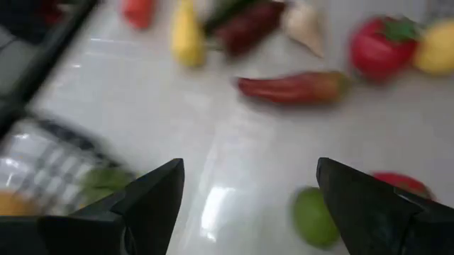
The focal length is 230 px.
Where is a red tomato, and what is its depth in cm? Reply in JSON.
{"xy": [380, 56], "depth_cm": 23.2}
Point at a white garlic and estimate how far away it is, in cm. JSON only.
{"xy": [300, 21], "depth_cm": 29.5}
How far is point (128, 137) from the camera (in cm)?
29.9
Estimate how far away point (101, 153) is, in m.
0.30
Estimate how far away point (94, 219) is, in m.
0.05
